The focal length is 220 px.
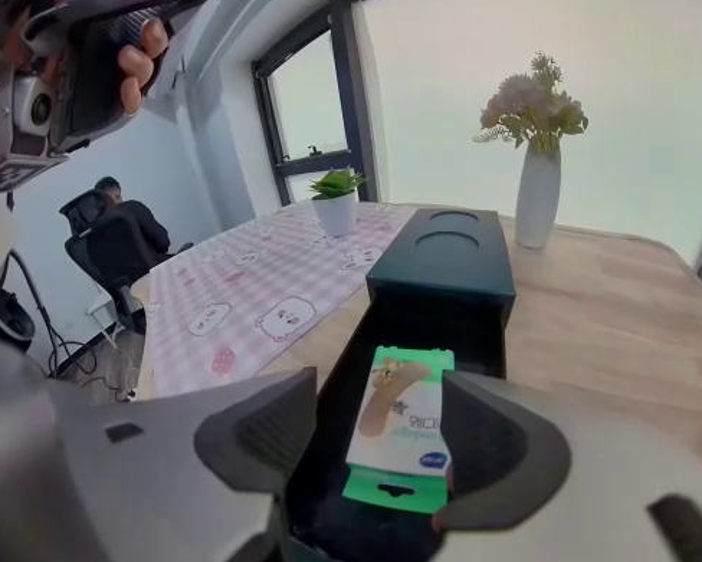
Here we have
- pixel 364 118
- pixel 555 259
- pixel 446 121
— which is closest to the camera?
pixel 555 259

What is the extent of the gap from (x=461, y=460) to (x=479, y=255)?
0.21 metres

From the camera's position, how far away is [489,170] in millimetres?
738

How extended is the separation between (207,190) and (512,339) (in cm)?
251.2

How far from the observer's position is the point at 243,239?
670 millimetres

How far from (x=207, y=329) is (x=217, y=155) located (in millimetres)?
2050

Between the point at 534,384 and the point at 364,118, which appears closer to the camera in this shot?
the point at 534,384

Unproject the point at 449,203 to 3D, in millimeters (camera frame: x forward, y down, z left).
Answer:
(957, -382, -481)

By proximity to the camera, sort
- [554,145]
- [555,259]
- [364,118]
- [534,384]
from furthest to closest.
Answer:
[364,118], [555,259], [554,145], [534,384]

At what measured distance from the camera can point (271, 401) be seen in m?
0.08

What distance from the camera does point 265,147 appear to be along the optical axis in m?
1.51

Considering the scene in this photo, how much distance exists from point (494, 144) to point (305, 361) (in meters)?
0.99

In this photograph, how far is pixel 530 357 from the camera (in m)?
0.17

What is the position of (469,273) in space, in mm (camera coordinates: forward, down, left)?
(196, -6, -118)

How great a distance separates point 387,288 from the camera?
0.735 feet

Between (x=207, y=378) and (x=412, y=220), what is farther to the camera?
(x=412, y=220)

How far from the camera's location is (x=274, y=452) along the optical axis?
0.259 feet

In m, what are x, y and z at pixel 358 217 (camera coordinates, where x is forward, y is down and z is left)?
(0.627, -0.188, -0.022)

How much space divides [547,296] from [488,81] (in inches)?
34.83

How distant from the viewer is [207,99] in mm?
1332

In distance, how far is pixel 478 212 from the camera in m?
0.33

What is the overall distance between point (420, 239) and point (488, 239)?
91mm

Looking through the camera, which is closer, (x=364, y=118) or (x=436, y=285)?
(x=436, y=285)
